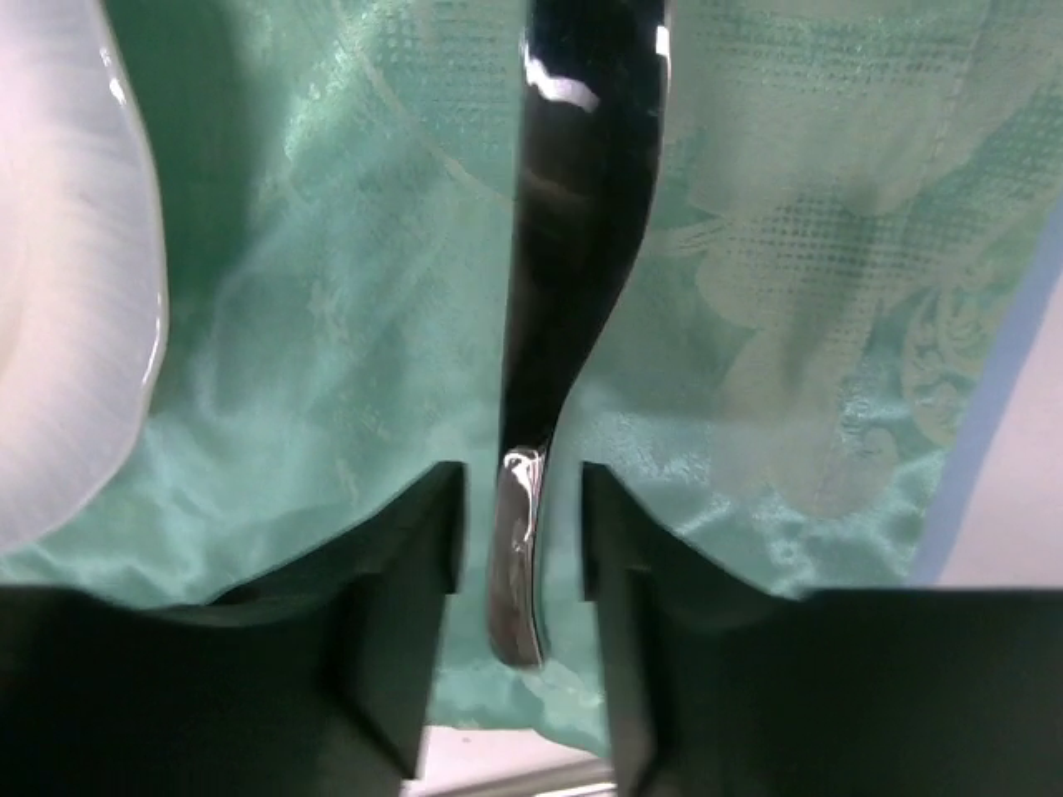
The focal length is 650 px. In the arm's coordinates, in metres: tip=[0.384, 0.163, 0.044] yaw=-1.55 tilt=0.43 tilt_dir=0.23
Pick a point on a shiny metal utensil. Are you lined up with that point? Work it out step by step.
Shiny metal utensil: at (595, 53)
Spot straight below the gripper: (522, 470)
Error right in the picture ≈ 0.015 m
Error up in the picture ≈ 0.086 m
Picture right, in the arm's axes = (cos(yaw), sin(yaw)) = (cos(-1.55), sin(-1.55)) = (0.021, -1.000)
Picture up, in the arm's axes = (-sin(yaw), cos(yaw)) = (1.000, 0.021)
Move = error right × picture right + error up × picture up = 0.015 × (0.021, -1.000) + 0.086 × (1.000, 0.021) = (0.086, -0.013) m
New position = tip + move = (0.384, 0.163) + (0.086, -0.013) = (0.470, 0.150) m
Length of the move = √(0.086² + (-0.013)²) = 0.087 m
Lined up (within 0.02 m)? 0.087 ≥ 0.02, so no
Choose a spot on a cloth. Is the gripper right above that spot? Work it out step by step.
Cloth: at (861, 178)
Spot straight below the gripper: (522, 470)
Error right in the picture ≈ 0.069 m
Error up in the picture ≈ 0.064 m
Picture right, in the arm's axes = (cos(yaw), sin(yaw)) = (cos(-1.55), sin(-1.55)) = (0.021, -1.000)
Picture up, in the arm's axes = (-sin(yaw), cos(yaw)) = (1.000, 0.021)
Move = error right × picture right + error up × picture up = 0.069 × (0.021, -1.000) + 0.064 × (1.000, 0.021) = (0.065, -0.068) m
New position = tip + move = (0.384, 0.163) + (0.065, -0.068) = (0.449, 0.095) m
Length of the move = √(0.065² + (-0.068)²) = 0.094 m
Lined up (within 0.02 m)? 0.094 ≥ 0.02, so no
